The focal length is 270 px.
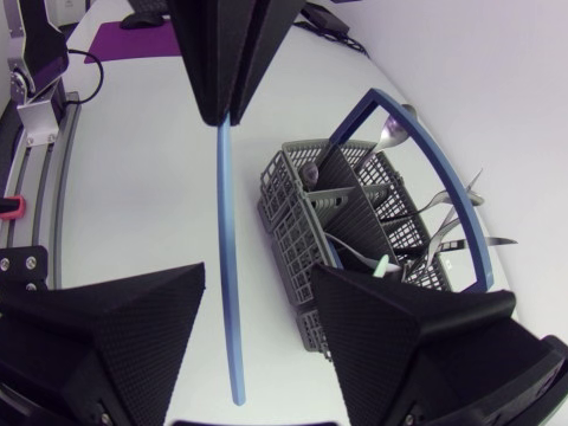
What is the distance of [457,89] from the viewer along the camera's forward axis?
0.60m

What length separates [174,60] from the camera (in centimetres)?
47.7

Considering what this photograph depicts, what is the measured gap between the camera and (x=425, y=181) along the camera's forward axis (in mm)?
555

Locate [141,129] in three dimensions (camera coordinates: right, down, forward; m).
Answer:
(-0.221, -0.130, 0.363)

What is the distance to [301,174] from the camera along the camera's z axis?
0.875 ft

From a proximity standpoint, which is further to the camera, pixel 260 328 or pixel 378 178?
pixel 378 178

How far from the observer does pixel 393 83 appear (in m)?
0.80

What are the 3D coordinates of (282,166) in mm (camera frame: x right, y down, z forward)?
(-2, -49, 278)

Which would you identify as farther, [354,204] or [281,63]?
[281,63]

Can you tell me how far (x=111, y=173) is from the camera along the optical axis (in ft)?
1.02

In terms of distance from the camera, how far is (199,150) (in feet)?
1.25

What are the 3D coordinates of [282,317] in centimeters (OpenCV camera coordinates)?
(-0.1, 12.5, 30.5)

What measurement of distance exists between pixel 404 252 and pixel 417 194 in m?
0.26

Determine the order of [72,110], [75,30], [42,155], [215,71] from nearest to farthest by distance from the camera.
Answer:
[215,71]
[42,155]
[72,110]
[75,30]

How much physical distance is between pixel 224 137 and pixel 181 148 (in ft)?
1.05

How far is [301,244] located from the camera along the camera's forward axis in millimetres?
267

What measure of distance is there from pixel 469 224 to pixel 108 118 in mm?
489

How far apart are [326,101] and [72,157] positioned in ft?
1.70

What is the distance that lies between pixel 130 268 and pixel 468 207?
0.34 meters

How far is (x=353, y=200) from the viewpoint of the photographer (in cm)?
29.7

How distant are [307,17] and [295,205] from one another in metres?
1.01

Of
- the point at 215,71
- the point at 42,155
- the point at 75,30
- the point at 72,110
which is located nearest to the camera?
the point at 215,71

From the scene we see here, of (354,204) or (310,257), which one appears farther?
(354,204)
